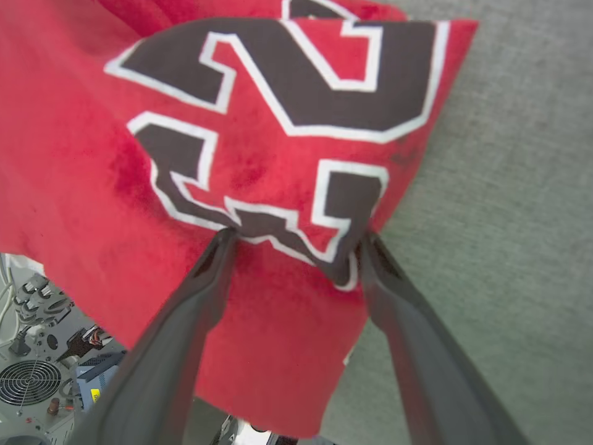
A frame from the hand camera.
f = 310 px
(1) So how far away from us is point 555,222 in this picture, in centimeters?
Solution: 9.4 centimetres
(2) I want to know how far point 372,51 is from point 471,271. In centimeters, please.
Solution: 7.8 centimetres
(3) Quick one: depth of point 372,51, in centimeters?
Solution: 7.0 centimetres
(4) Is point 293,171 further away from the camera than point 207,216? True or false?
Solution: false
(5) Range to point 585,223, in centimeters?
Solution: 9.2 centimetres
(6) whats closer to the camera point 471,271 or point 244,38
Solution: point 244,38
